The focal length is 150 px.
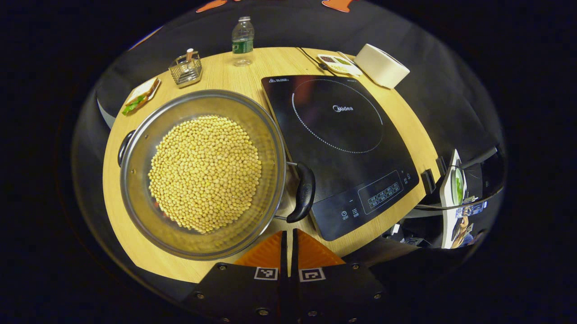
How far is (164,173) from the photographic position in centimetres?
16.9

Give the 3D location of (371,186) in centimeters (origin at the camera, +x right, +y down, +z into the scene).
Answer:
(12.4, 3.8, 18.6)

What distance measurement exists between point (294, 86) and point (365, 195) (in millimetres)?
238

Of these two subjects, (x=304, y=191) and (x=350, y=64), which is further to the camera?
(x=350, y=64)

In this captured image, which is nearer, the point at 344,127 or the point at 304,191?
the point at 304,191

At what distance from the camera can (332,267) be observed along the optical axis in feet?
0.21

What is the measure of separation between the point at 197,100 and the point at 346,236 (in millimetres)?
343

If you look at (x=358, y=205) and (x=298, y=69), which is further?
(x=298, y=69)

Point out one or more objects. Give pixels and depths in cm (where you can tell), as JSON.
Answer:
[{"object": "plate", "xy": [157, 89]}, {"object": "wire rack", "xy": [185, 71]}, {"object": "black induction cooktop", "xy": [342, 135], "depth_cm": 20.5}, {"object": "white box-shaped appliance", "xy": [381, 65]}, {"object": "water bottle", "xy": [242, 35]}, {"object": "wooden table", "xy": [225, 77], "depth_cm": 27.6}]

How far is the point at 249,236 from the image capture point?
0.446ft

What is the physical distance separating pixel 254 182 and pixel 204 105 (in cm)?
15.5

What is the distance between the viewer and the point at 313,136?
196mm

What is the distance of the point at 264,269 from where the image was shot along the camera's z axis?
63mm

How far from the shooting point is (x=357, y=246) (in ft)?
0.65

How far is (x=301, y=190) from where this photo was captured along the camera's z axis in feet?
0.51

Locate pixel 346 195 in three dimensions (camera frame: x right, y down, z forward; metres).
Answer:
(0.078, 0.047, 0.176)

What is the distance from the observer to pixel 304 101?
8.53 inches

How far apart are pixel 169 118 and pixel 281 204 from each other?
0.24 metres
